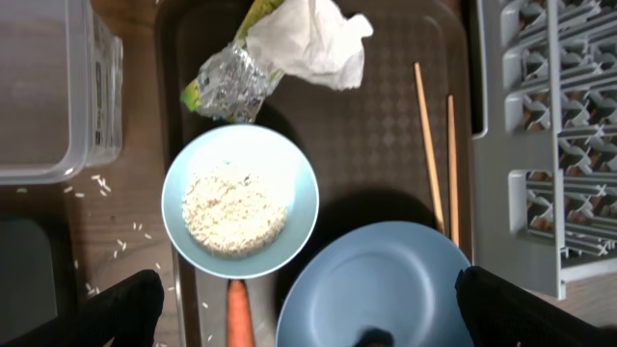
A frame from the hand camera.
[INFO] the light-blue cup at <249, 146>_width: 11.9cm
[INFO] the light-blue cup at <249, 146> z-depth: 26.1cm
